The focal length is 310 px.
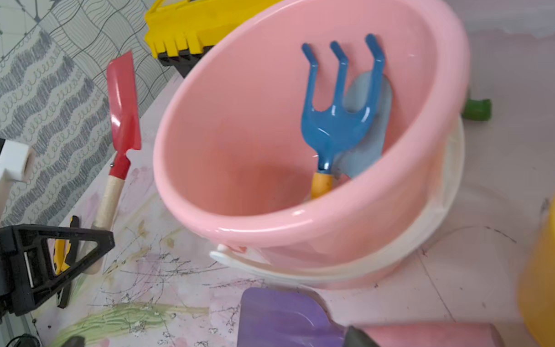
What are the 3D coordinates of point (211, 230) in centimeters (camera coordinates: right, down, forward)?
(-4.0, 3.2, 17.8)

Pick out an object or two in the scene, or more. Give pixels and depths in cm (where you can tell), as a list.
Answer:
- light blue trowel (370, 147)
- pink bucket (205, 193)
- purple spade (285, 332): 30.3 cm
- blue rake (333, 116): 29.7 cm

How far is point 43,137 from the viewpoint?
0.552m

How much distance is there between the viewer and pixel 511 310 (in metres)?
0.272

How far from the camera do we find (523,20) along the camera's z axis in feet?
1.361

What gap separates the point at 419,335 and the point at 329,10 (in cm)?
24.9

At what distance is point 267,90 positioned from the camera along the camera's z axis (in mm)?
329

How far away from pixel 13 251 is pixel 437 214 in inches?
12.10

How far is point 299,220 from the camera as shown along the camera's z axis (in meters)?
0.160

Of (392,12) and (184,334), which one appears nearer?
(392,12)

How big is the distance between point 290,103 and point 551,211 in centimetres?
21.7

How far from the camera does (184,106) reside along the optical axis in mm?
273

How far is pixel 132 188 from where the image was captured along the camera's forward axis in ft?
1.748

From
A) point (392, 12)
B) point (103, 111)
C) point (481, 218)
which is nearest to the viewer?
point (392, 12)

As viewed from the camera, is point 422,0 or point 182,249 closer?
point 422,0

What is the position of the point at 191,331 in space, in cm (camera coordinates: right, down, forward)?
(-10.1, 17.3, 34.4)

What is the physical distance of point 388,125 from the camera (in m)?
0.289

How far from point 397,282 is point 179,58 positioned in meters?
0.395
